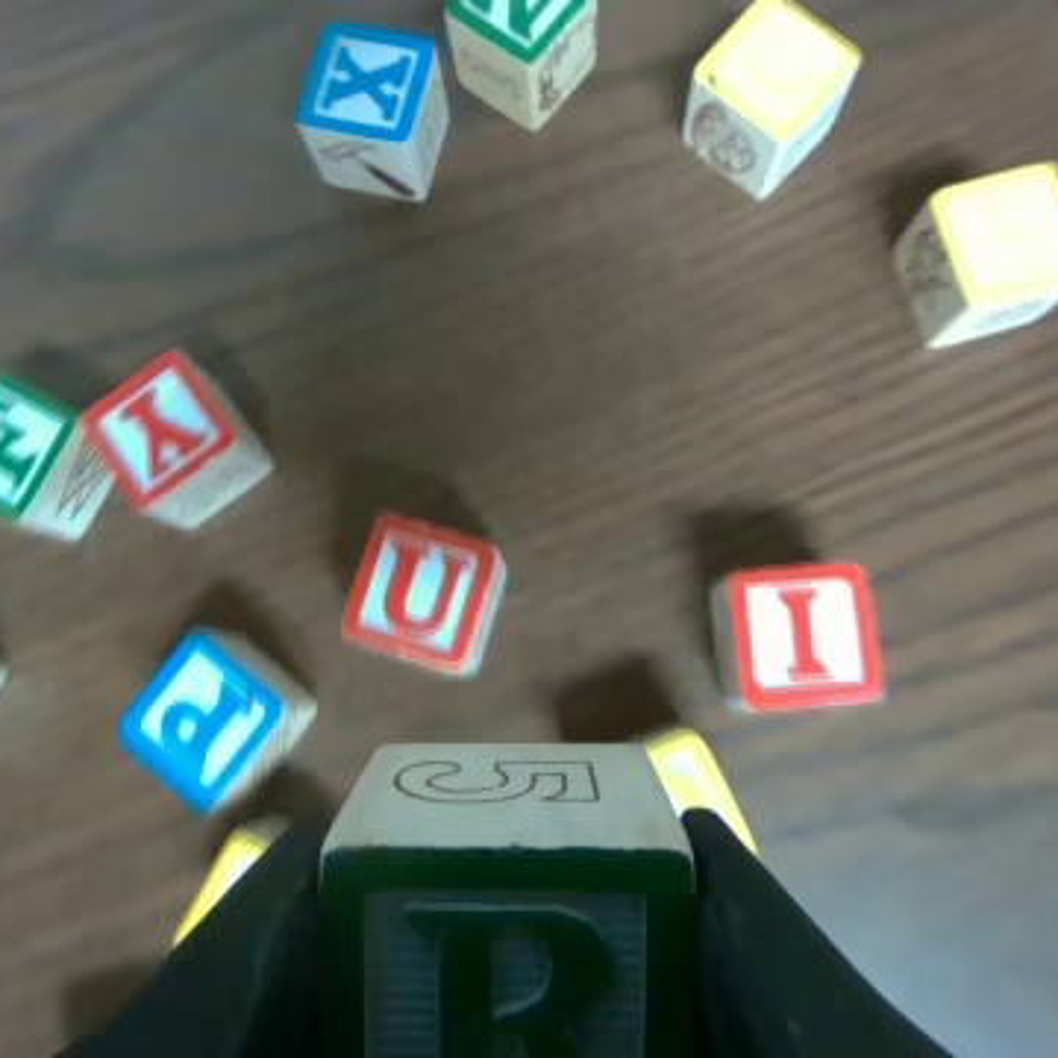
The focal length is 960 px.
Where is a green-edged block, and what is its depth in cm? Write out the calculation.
Pixel: (504, 871)
Edges: (321, 900), (695, 900)
Apparent size = 695 - 321 = 374 px
Actual size ≈ 3.0 cm
Distance = focal length × actual size / apparent size = 960 × 3.0 / 374 = 7.7 cm
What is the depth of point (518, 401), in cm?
25.5
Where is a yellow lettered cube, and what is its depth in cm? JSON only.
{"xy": [994, 254], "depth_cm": 21.9}
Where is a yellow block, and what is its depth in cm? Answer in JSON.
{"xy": [689, 768], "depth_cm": 20.6}
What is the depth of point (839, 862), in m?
0.229
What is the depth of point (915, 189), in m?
0.254
